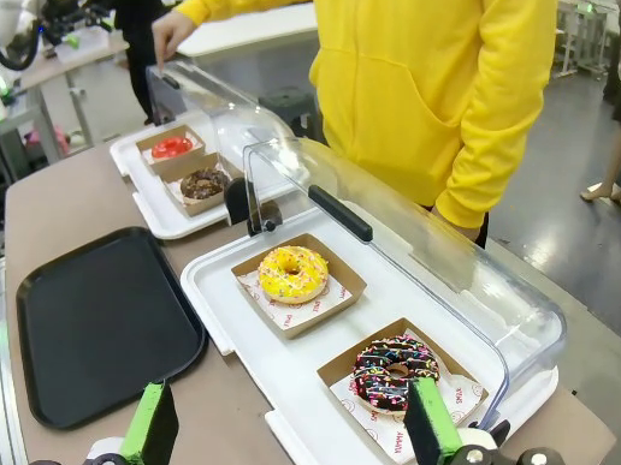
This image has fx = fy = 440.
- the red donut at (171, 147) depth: 918 millimetres
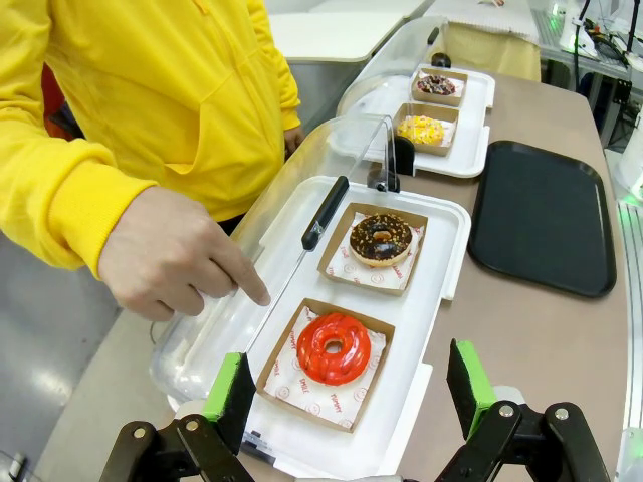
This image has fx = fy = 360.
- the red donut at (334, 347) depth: 450 millimetres
